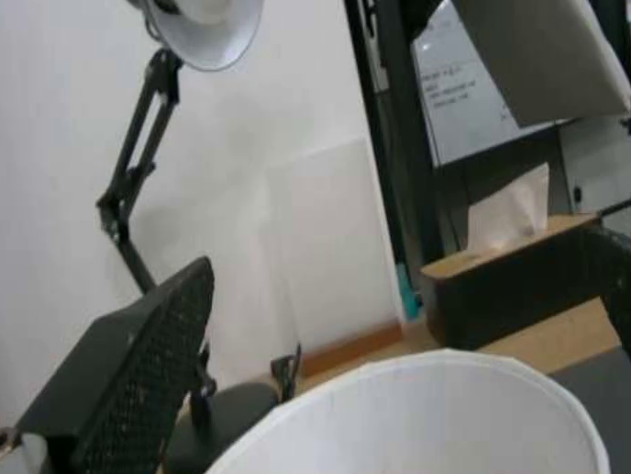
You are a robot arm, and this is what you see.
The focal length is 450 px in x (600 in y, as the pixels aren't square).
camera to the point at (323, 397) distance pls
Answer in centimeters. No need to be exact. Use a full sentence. The distance between the lens and the point at (323, 397) is 39 cm.
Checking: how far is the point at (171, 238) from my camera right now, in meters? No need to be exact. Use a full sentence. Along the camera's viewing axis, the point at (171, 238) is 0.70 m out.
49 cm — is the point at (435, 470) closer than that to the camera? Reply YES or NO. YES
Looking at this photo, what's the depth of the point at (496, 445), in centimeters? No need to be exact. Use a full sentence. The distance from the camera to the point at (496, 445) is 29 cm.
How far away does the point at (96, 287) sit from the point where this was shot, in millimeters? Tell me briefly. The point at (96, 287) sits 711 mm from the camera.
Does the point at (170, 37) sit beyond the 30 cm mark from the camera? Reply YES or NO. YES
